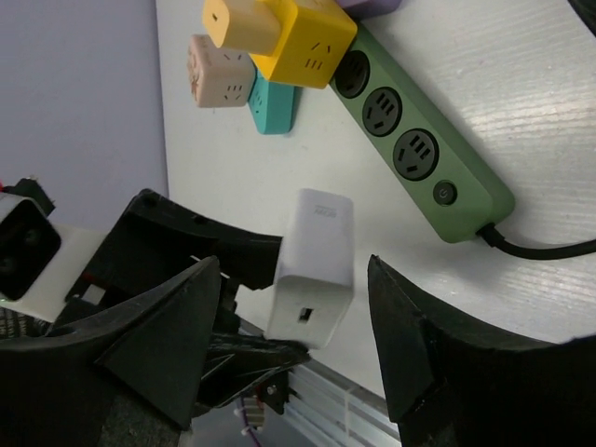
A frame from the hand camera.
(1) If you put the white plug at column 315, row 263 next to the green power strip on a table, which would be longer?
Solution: The green power strip.
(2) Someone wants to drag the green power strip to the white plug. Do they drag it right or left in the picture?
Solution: Left.
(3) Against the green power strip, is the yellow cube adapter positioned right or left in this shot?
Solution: Left.
